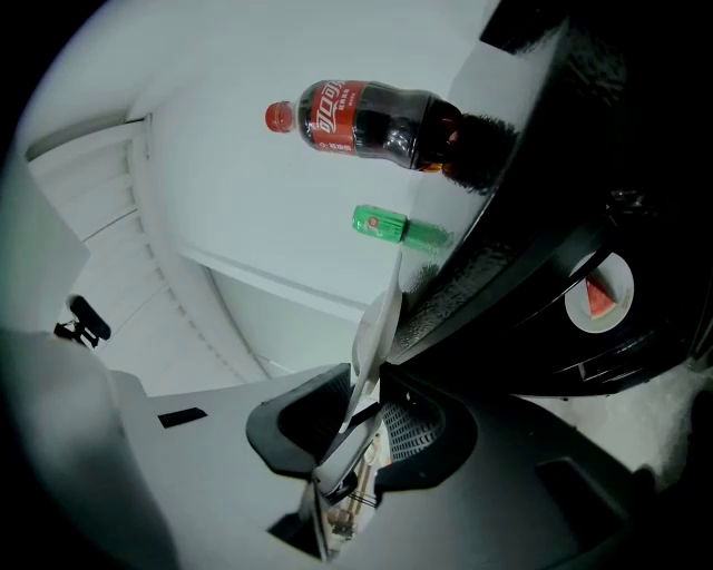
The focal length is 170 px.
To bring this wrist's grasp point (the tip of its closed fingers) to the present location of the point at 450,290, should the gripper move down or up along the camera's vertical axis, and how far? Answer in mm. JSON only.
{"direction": "up", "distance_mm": 51}

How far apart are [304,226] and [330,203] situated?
0.429 ft

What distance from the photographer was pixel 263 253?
2.153 ft

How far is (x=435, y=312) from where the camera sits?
0.090 m

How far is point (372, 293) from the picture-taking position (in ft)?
2.098

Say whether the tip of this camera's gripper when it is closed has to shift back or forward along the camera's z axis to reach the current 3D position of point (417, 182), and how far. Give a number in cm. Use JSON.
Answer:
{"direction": "forward", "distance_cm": 26.6}

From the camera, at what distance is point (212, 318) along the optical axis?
1407mm

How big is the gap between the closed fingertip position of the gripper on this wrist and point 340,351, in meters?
1.233

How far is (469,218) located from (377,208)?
1.009 ft

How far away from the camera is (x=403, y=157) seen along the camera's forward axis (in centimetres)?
10.3

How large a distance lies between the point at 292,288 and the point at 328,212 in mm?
396

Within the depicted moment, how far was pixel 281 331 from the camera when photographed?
1308 millimetres

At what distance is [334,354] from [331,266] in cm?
93.9

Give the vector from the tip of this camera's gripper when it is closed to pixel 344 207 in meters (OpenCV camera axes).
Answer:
(-0.054, -0.282, 0.360)

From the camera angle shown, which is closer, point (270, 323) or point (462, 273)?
point (462, 273)

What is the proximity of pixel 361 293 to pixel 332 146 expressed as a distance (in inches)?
22.28

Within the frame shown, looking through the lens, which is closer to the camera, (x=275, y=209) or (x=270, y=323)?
(x=275, y=209)

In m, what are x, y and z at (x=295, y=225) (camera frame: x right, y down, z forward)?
(-0.242, -0.208, 0.541)

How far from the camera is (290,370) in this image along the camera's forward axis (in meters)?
1.928

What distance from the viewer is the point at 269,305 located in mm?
1125

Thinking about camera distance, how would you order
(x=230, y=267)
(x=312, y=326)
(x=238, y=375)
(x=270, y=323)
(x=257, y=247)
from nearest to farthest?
(x=257, y=247), (x=230, y=267), (x=312, y=326), (x=270, y=323), (x=238, y=375)

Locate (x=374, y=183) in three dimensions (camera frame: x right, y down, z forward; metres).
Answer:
(0.025, -0.271, 0.404)

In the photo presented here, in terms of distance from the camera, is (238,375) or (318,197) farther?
(238,375)

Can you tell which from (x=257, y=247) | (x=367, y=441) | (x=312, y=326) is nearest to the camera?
(x=367, y=441)

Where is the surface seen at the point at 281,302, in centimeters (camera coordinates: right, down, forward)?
(-56.1, 11.4, 104.8)

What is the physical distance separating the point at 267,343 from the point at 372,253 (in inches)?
64.99

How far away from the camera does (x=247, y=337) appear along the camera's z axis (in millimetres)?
1709
